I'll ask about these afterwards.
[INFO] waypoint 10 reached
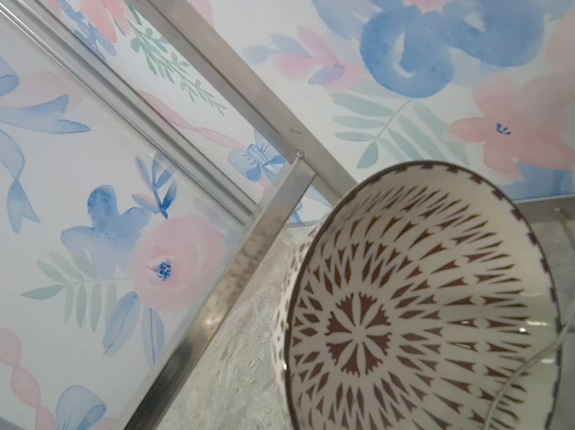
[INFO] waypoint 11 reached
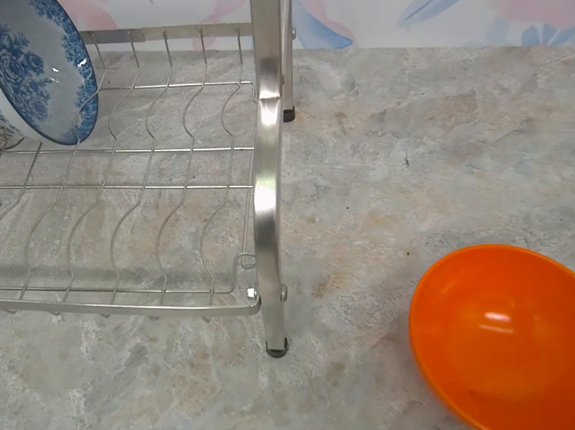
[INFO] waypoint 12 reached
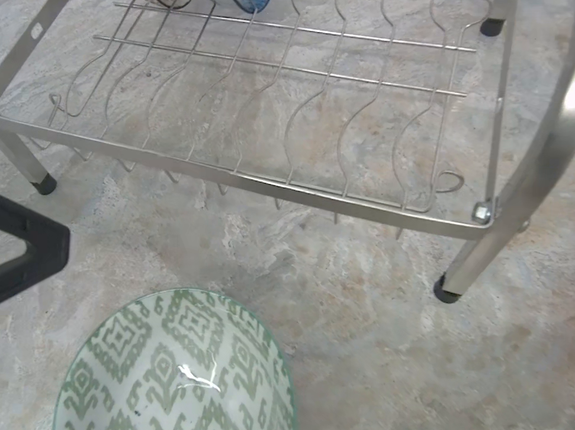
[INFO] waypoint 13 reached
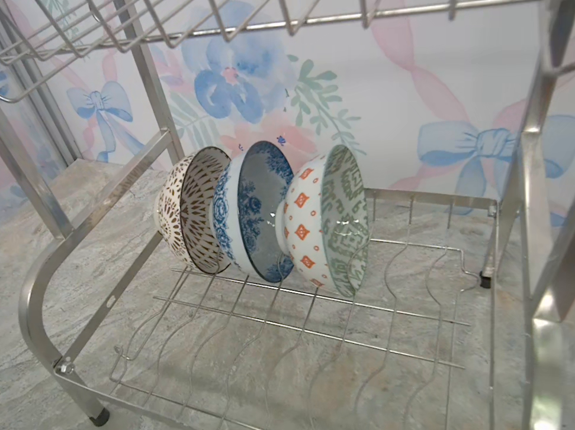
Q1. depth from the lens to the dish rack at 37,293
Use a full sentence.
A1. The depth of the dish rack at 37,293 is 272mm.

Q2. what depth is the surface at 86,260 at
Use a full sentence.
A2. In camera coordinates, the surface at 86,260 has a depth of 511mm.

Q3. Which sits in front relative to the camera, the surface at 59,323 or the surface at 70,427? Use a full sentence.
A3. Between the surface at 59,323 and the surface at 70,427, the one more in the foreground is the surface at 70,427.

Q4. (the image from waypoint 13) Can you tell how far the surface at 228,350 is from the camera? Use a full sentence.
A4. Relative to the camera, the surface at 228,350 sits at a depth of 380mm.

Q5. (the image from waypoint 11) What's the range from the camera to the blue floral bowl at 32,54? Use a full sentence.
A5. Looking through the camera, the blue floral bowl at 32,54 is about 351mm away.

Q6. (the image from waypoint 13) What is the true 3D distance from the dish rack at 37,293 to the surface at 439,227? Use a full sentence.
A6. The real-world distance between the dish rack at 37,293 and the surface at 439,227 is approximately 409mm.

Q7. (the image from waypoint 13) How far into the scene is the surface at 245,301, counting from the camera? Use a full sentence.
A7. The z-distance from the camera to the surface at 245,301 is 425mm.

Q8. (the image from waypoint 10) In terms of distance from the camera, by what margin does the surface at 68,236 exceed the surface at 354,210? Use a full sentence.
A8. The distance from the camera to the surface at 68,236 exceeds that to the surface at 354,210 by 351mm.

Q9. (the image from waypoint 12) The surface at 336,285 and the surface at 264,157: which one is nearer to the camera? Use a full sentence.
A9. Of the surface at 336,285 and the surface at 264,157, the camera is closer to the surface at 336,285.

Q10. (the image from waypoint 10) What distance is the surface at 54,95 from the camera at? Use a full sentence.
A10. The surface at 54,95 appears at a camera distance of 495mm.

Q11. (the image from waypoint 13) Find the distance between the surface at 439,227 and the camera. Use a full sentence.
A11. The surface at 439,227 lies at roughly 473mm from the camera.

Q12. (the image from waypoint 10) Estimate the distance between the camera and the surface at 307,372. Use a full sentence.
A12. Relative to the camera, the surface at 307,372 sits at a depth of 134mm.

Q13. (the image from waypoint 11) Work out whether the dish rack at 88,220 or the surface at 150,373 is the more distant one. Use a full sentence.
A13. Of the two, the dish rack at 88,220 and the surface at 150,373, the farther is the dish rack at 88,220.

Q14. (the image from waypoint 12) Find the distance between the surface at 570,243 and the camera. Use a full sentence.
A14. From the lens, the surface at 570,243 is about 276mm away.

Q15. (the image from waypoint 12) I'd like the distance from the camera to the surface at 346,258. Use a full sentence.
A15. From the lens, the surface at 346,258 is about 277mm away.

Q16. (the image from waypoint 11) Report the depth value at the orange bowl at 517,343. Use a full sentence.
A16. From the look of it, the orange bowl at 517,343 is 262mm from the camera.

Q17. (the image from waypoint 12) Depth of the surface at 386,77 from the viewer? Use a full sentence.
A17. The surface at 386,77 lies at roughly 356mm from the camera.

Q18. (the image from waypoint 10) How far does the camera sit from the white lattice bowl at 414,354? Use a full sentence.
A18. The photo places the white lattice bowl at 414,354 at a depth of 161mm.

